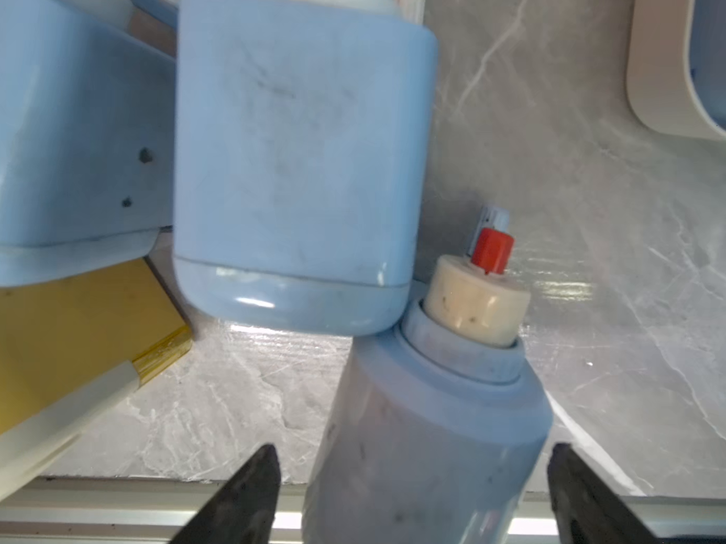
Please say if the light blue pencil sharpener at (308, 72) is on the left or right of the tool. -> Should be left.
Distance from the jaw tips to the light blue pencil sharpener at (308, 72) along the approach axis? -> Approx. 1.2cm.
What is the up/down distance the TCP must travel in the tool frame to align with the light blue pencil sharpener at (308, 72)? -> Target offset 8.8cm up.
